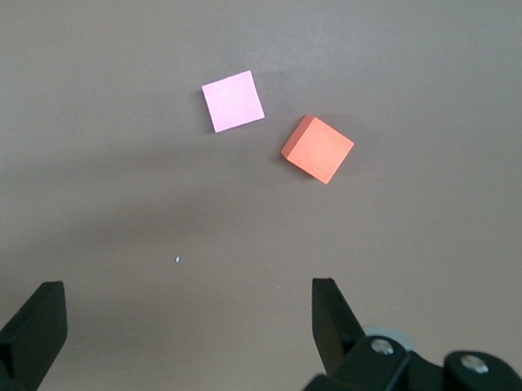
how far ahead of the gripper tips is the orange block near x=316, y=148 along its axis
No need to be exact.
Still 349 millimetres.
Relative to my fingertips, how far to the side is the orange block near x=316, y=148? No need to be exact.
136 millimetres right, roughly.
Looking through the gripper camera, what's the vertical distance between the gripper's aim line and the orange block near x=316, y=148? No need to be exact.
Nudge it 2 millimetres up.
